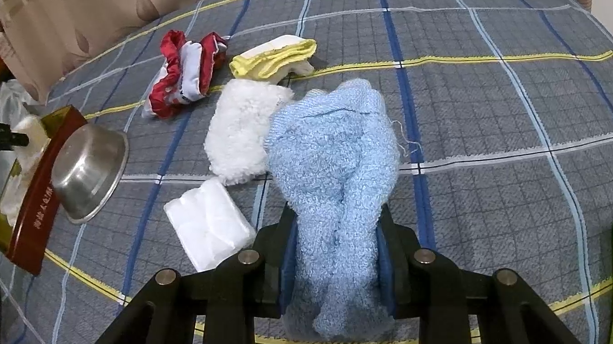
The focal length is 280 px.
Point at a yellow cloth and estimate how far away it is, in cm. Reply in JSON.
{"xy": [260, 62], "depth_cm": 22.6}
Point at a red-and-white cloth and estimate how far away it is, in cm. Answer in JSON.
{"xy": [182, 81], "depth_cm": 24.4}
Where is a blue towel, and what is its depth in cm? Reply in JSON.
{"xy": [331, 146], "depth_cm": 10.8}
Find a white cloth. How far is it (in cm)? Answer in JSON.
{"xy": [210, 226], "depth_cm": 15.7}
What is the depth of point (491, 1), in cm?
30.4
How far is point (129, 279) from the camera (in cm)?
14.6
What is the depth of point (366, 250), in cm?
8.9
